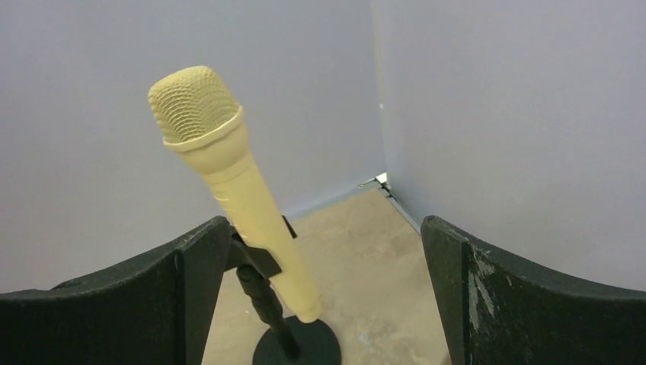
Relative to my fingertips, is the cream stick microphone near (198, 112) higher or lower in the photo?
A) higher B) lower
A) higher
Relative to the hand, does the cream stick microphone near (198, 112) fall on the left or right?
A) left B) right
A) left
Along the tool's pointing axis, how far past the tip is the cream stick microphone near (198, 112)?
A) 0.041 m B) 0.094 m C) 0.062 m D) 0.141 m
C) 0.062 m
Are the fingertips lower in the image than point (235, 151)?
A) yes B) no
A) yes
